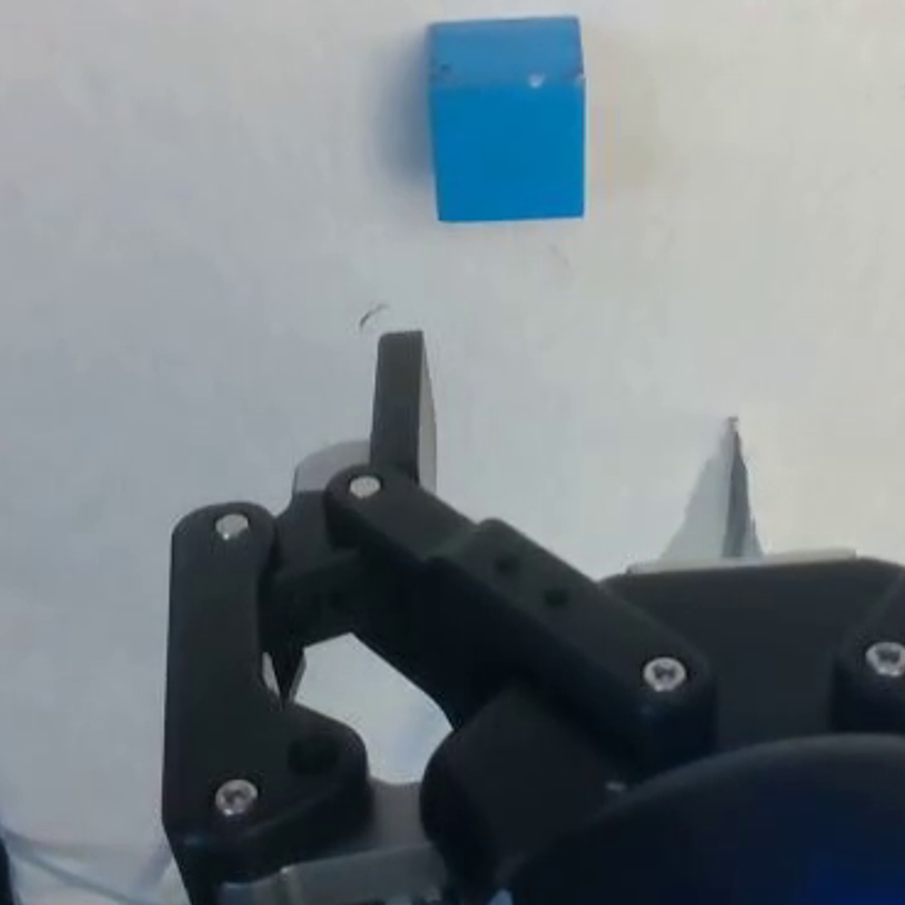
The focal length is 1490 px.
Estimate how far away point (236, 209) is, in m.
0.561
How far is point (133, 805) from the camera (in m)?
0.800
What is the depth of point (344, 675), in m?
0.732
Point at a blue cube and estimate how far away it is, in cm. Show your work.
Location: (508, 118)
Opposite edges: (502, 21), (511, 220)
Apparent span = √((511 - 502)² + (220 - 21)²) = 199 px
Physical span ≈ 6.5 cm
Distance from the camera = focal length · physical span / apparent span = 1490 · 6.5 / 199 = 48.7 cm
